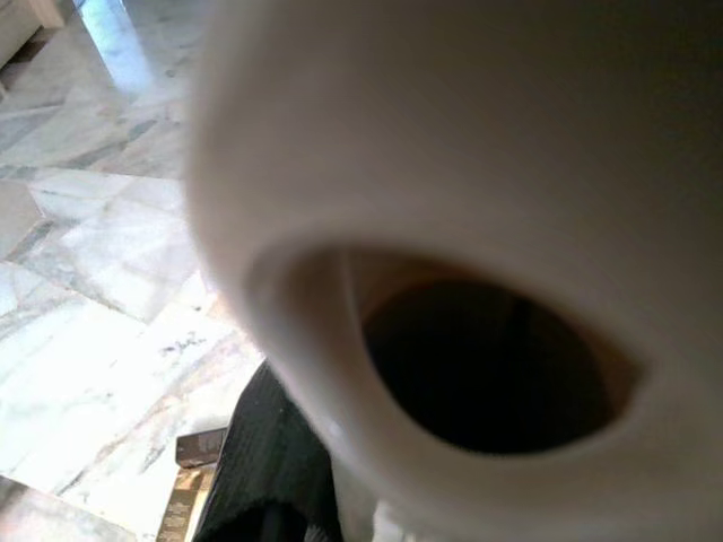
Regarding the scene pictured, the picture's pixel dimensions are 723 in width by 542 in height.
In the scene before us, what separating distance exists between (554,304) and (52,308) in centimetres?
115.5

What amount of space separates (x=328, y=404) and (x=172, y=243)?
3.688ft

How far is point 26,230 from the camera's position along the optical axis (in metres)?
1.16

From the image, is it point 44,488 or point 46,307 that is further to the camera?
point 46,307

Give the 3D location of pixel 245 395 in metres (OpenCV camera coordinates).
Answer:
(-0.021, 0.022, 0.081)

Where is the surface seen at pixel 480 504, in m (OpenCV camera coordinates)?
(0.017, 0.034, 0.066)

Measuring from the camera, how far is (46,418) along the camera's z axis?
2.720 feet

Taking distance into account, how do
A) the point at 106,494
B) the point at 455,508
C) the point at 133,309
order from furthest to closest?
the point at 133,309 → the point at 106,494 → the point at 455,508

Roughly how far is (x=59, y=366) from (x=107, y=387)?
124 mm

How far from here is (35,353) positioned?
917 mm

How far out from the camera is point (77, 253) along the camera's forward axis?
109.3 centimetres

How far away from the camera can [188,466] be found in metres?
0.74

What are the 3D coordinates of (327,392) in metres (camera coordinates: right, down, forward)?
(-0.006, 0.020, 0.073)

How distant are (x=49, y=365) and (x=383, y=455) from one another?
1.05 m

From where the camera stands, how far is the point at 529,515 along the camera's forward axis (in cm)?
7.0

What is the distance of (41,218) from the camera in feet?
3.89

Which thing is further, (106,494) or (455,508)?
(106,494)

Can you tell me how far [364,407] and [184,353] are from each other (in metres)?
0.91

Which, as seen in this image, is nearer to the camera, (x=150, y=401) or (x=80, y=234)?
(x=150, y=401)

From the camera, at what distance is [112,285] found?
102.1 cm

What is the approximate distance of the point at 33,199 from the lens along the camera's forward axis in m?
1.24

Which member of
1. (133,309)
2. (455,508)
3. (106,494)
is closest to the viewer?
(455,508)
